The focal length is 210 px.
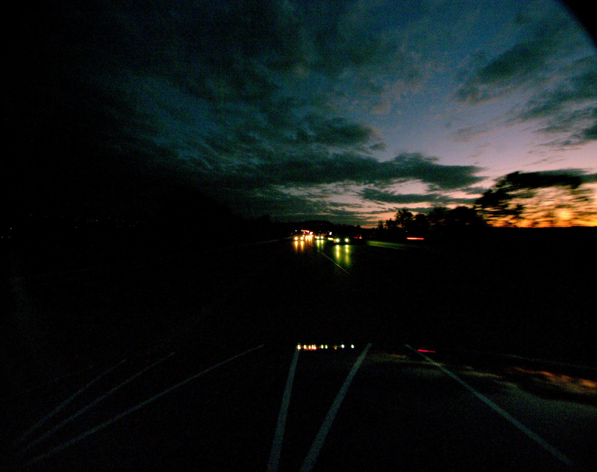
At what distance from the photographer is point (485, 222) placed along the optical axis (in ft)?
118

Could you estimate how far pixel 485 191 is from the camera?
118ft

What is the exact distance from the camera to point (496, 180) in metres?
32.9

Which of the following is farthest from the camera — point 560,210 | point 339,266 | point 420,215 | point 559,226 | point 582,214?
point 420,215

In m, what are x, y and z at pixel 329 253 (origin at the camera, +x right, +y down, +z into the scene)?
(2.63, 1.33, 18.61)

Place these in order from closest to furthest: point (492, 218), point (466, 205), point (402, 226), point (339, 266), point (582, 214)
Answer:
1. point (339, 266)
2. point (582, 214)
3. point (492, 218)
4. point (466, 205)
5. point (402, 226)

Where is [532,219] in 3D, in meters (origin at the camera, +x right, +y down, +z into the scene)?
(31.68, -2.51, 28.48)

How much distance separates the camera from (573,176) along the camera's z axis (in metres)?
25.6

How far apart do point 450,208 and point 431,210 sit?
3.88 metres

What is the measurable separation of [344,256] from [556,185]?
3129cm

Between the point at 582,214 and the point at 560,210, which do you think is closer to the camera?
the point at 582,214

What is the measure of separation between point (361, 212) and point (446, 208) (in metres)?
22.7

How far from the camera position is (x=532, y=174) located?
2785 cm

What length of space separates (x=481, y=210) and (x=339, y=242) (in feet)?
88.7

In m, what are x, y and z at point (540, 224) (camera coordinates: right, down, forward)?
(32.11, -1.88, 27.90)

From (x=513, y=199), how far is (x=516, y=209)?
318 cm

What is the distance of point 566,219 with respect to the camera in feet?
91.5

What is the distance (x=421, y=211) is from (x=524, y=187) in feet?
92.1

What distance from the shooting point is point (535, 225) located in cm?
2833

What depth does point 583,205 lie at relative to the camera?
26.4m

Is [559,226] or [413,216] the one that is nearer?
[559,226]

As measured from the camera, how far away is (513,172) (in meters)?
30.5

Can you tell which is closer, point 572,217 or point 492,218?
point 572,217
